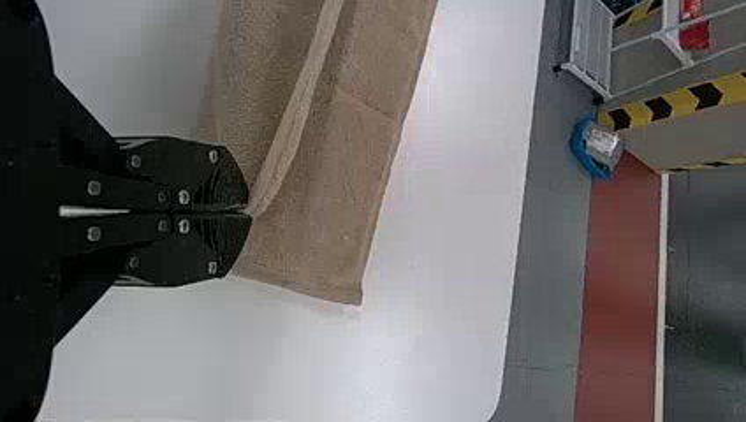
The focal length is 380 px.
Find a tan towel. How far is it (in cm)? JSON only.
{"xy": [328, 166], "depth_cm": 33.9}
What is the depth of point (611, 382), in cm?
202.4
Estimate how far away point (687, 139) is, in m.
2.10
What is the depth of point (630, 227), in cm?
230.4
